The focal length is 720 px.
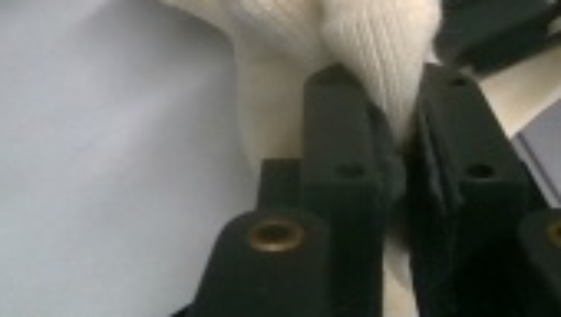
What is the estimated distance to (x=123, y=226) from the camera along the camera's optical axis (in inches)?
5.75

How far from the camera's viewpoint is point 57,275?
14.0 centimetres

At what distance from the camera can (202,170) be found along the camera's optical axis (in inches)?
6.05

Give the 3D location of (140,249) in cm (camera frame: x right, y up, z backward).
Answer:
(-2.8, -1.8, -14.7)

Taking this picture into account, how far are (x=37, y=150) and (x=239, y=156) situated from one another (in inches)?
1.61

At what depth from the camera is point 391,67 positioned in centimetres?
9.3

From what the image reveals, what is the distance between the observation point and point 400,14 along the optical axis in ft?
0.30

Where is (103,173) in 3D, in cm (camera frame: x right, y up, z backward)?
(-3.5, -0.3, -14.6)

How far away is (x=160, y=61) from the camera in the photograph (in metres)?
0.15

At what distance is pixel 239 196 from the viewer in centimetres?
15.5

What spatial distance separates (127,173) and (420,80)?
7.4cm

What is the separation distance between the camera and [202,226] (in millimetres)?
152

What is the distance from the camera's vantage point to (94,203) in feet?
0.47

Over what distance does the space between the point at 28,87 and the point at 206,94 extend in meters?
0.04

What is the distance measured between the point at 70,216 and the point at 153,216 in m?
0.02

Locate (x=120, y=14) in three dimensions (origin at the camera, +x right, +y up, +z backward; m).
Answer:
(-0.034, 0.031, -0.152)
